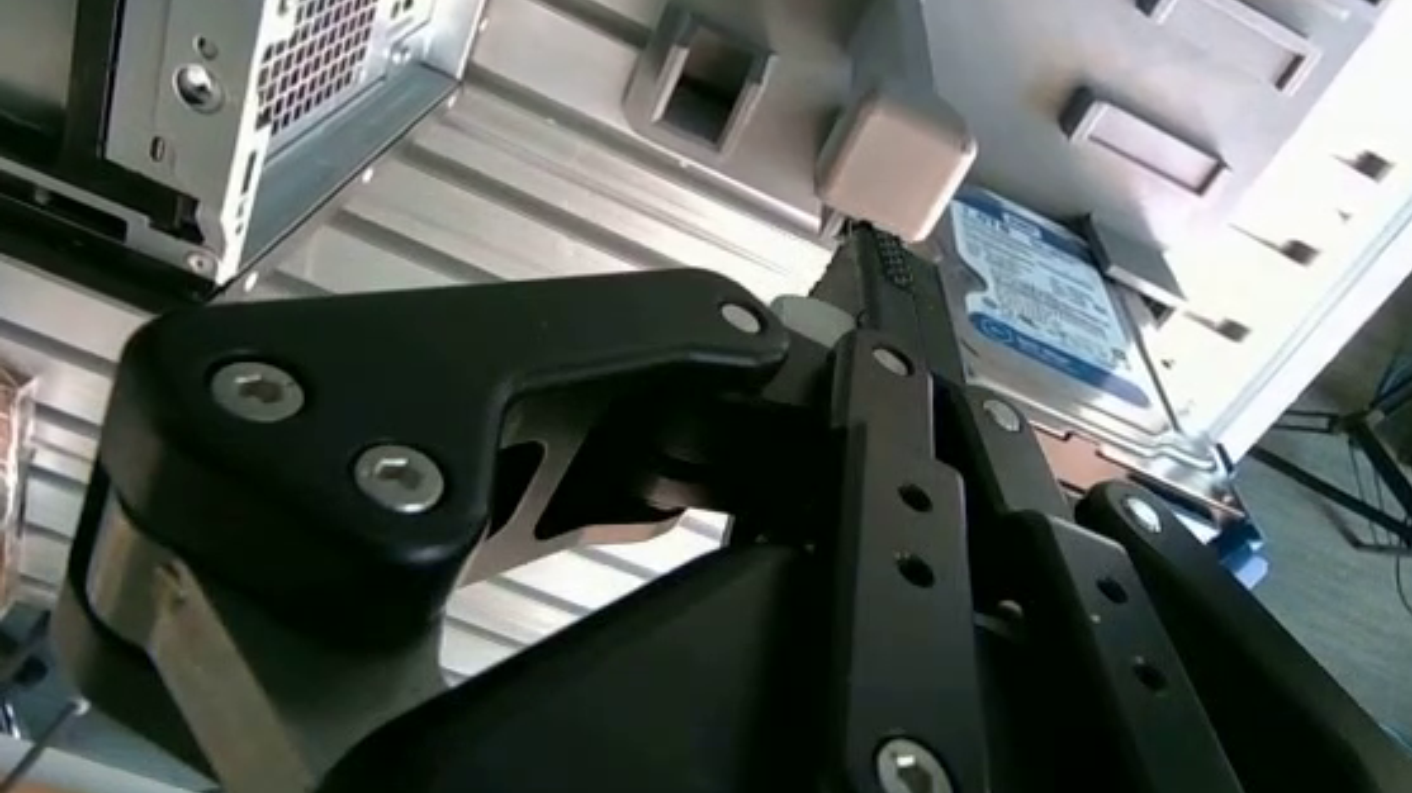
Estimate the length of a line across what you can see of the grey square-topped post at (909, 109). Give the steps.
Physical size ≈ 2.6 cm
Endpoints: (849, 92), (966, 126)
Size in pixels = √((966 − 849)² + (126 − 92)²) = 122 px
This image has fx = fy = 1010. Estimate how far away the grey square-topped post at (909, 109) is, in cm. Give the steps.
Depth = focal length × physical size / size in pixels = 1010 × 2.6 / 122 = 21.5 cm
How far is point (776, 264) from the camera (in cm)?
39.3
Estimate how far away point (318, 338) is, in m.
0.082
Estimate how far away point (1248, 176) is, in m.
0.357
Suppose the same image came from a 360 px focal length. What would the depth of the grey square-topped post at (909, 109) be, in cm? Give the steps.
Depth = focal length × physical size / size in pixels = 360 × 2.6 / 122 = 7.7 cm
